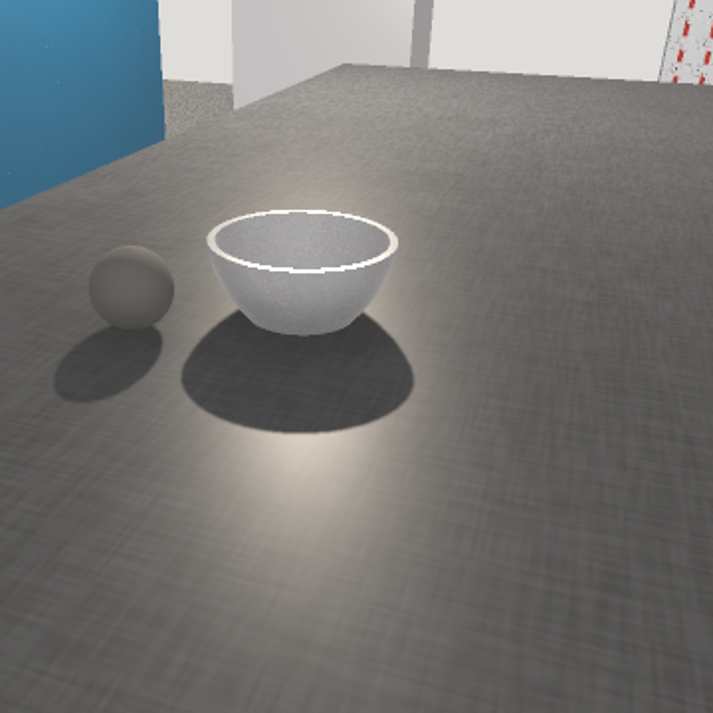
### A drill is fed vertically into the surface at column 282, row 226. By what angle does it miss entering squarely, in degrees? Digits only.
78

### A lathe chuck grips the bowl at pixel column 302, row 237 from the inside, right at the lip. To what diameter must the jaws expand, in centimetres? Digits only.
8.5

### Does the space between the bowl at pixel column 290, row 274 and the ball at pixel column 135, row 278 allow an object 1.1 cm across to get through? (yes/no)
Yes

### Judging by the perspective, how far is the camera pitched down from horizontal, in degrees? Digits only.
27

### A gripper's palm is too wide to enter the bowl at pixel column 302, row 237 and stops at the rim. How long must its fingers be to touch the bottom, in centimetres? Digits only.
3.5

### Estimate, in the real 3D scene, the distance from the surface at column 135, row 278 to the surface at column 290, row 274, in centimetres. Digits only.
7.0

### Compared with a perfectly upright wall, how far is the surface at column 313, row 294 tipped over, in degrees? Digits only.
17

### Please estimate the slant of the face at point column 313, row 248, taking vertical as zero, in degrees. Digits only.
25

